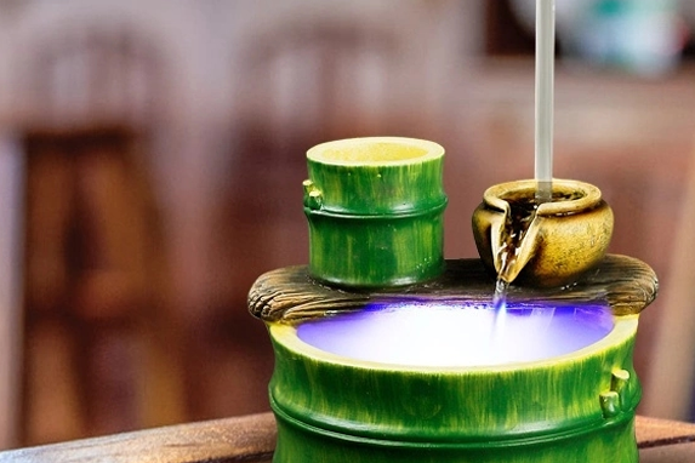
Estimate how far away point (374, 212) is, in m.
0.783
